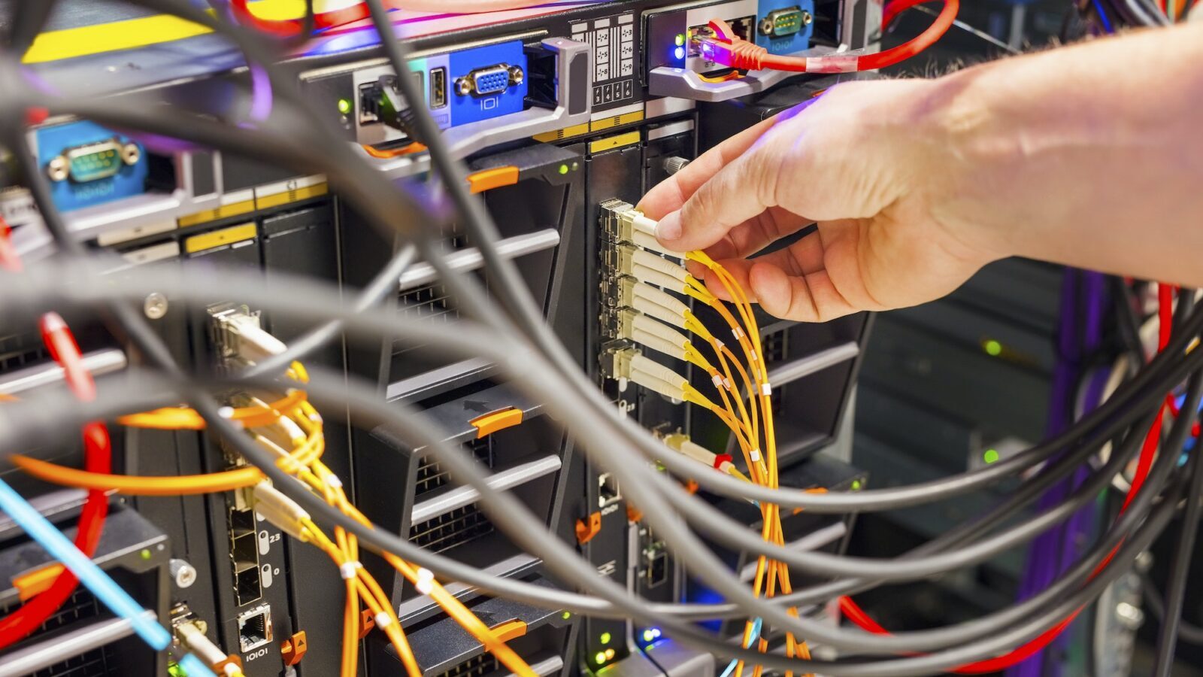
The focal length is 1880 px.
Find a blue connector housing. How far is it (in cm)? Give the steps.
Position in the image: (89, 164)
Edge pixels: (37, 152), (146, 177)
Apparent size = sqrt((146 - 37)**2 + (177 - 152)**2) = 112 px
Actual size ~ 3.9 cm
Depth = focal length * actual size / apparent size = 1880 * 3.9 / 112 = 65.5 cm
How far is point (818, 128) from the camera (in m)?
0.706
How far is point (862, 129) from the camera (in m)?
0.692
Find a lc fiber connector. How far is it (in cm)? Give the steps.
Position in the image: (631, 226)
Edge pixels: (601, 206), (680, 258)
Apparent size = sqrt((680 - 601)**2 + (258 - 206)**2) = 95 px
Actual size ~ 4.0 cm
Depth = focal length * actual size / apparent size = 1880 * 4.0 / 95 = 79.2 cm
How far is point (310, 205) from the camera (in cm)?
72.7
